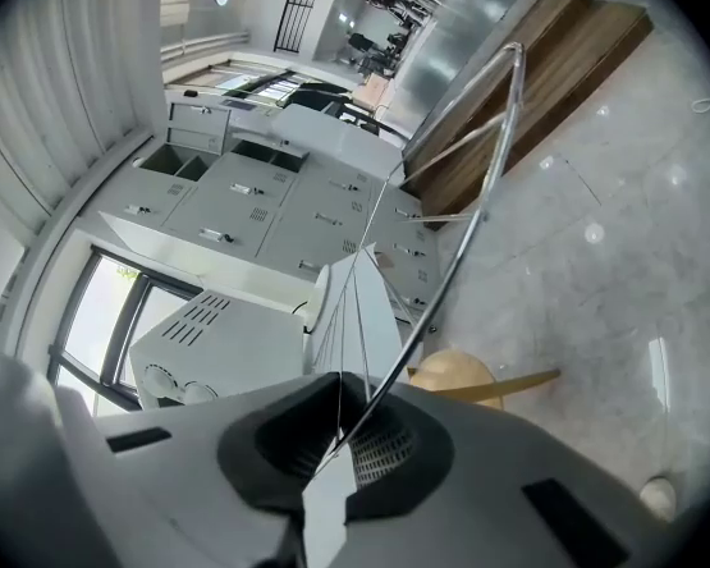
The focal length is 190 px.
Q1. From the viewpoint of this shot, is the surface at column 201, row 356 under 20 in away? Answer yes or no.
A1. Yes

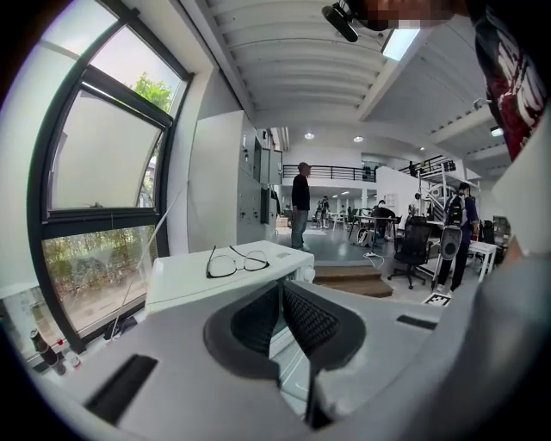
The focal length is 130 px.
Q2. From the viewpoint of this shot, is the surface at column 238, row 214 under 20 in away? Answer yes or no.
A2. No

